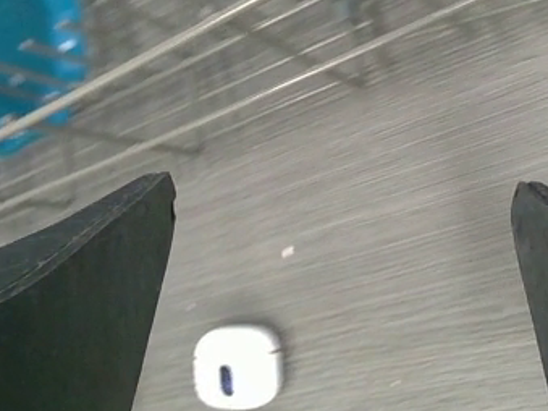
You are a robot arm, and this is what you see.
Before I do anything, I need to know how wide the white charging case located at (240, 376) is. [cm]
5.2 cm
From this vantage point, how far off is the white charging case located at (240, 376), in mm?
353 mm
